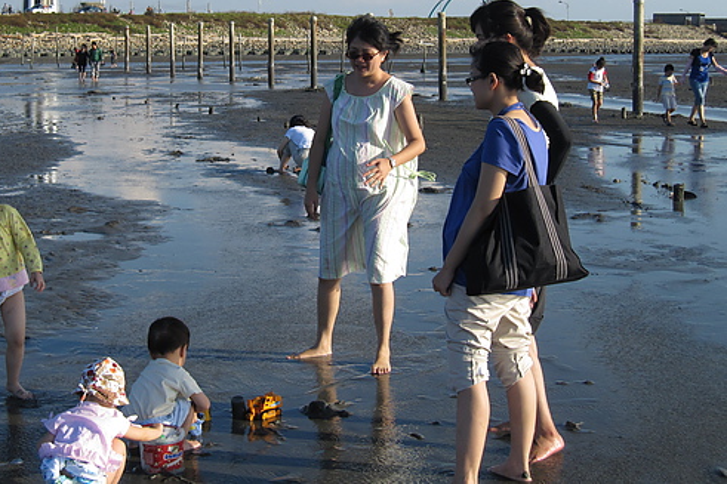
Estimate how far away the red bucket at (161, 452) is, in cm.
462.1
